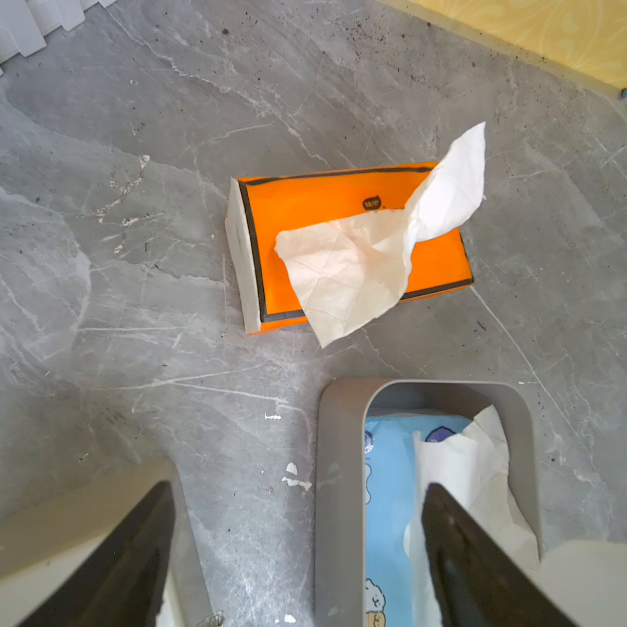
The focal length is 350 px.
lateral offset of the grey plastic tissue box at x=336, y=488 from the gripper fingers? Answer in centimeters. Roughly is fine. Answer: 3 centimeters to the right.
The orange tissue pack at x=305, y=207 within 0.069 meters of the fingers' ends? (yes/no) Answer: No.
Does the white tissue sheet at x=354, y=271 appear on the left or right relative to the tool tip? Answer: Right.
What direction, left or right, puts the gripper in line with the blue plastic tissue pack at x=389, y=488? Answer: Right.
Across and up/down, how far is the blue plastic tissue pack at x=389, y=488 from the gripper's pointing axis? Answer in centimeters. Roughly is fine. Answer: 6 centimeters to the right and 11 centimeters down.
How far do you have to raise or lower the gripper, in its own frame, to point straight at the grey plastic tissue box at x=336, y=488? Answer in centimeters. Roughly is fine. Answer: 11 centimeters down.
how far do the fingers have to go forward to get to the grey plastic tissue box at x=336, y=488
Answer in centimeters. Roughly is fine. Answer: 9 centimeters.
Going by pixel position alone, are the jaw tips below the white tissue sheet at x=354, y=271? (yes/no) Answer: Yes.
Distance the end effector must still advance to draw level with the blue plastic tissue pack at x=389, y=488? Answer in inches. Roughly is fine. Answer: 3 inches.
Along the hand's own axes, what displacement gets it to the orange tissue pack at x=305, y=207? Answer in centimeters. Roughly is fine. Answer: 1 centimeter to the right, 4 centimeters up and 15 centimeters forward.
